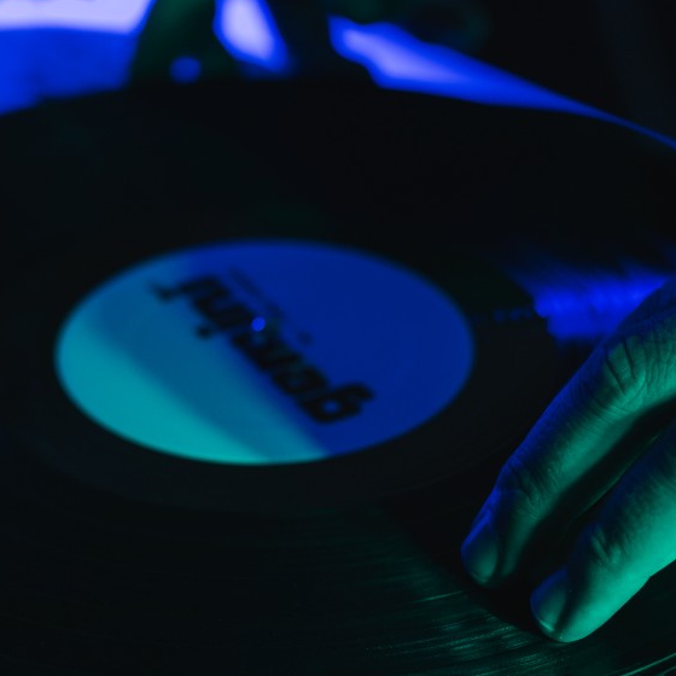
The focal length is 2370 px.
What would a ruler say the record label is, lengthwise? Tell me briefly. Maybe 103 mm.
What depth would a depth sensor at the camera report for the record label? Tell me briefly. 584 mm.
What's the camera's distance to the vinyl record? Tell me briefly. That's 566 mm.
